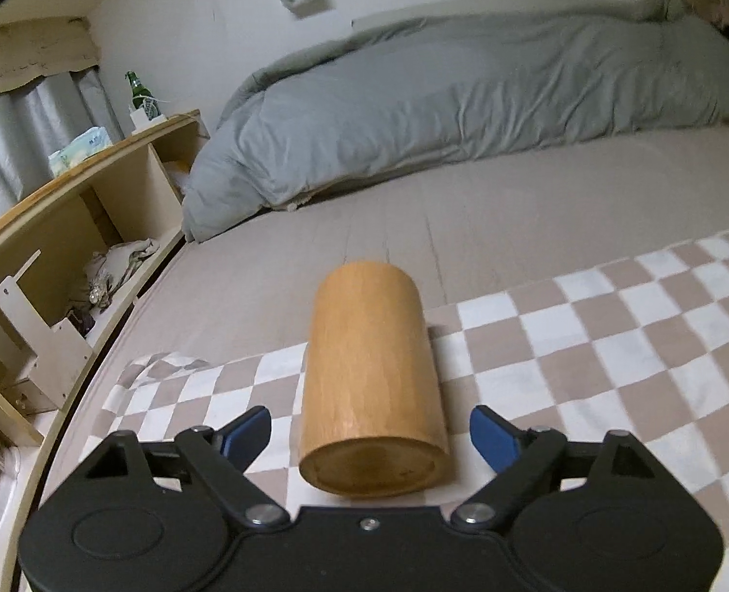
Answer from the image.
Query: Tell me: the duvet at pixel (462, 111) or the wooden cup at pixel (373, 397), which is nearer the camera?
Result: wooden cup
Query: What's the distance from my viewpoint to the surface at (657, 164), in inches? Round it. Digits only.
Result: 20
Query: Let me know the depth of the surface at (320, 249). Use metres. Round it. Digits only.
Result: 0.59
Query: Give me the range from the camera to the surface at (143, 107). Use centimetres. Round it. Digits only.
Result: 87
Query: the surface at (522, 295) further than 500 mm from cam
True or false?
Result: false
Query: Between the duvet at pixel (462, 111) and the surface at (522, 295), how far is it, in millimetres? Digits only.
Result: 612
